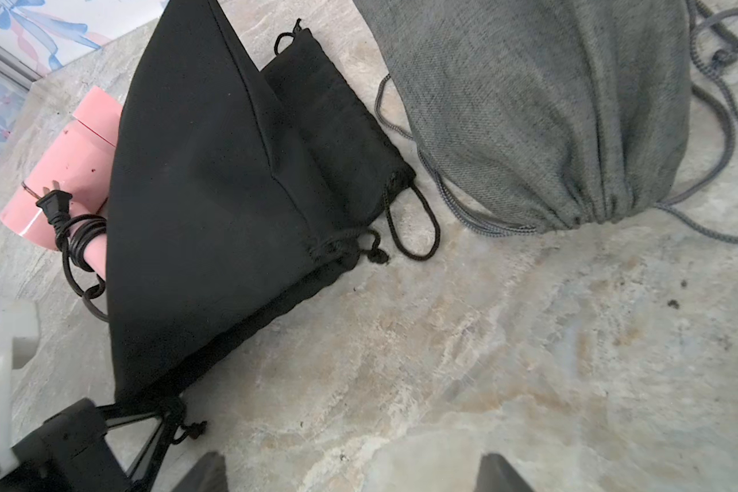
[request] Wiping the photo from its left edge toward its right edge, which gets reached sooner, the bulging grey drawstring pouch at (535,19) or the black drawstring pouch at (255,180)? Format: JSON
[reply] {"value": "the black drawstring pouch"}
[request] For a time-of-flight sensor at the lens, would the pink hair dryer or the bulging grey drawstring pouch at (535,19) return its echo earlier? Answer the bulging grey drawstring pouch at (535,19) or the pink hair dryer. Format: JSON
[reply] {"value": "the bulging grey drawstring pouch"}
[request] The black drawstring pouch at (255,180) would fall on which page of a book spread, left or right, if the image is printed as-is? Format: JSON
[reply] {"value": "left"}
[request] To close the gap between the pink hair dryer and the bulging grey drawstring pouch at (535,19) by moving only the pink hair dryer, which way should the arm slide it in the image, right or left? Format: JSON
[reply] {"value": "right"}
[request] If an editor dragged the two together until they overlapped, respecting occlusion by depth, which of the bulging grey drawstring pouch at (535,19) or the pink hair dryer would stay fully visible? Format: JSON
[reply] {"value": "the bulging grey drawstring pouch"}
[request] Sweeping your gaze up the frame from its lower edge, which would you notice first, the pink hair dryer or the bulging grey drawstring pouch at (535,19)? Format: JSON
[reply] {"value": "the pink hair dryer"}
